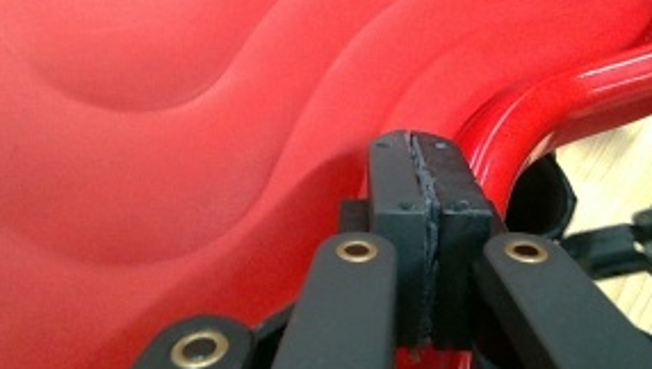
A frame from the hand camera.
From where this photo was taken, how far away is the spot at (276, 260)? Answer in a sentence. The camera sees the spot at (276, 260) at a depth of 0.134 m.
Estimate depth: the spot at (208, 331). Answer in a sentence. From the lens, the spot at (208, 331) is about 0.063 m away.
is the camera less than 0.3 m away from the spot at (181, 178)
Return a boolean. true
How far from the camera would you say the spot at (582, 87) is? Answer in a sentence. The spot at (582, 87) is at a depth of 0.129 m.
Along the viewing direction, how far away is the spot at (315, 46)? Answer in a sentence. The z-distance from the camera to the spot at (315, 46) is 0.143 m.
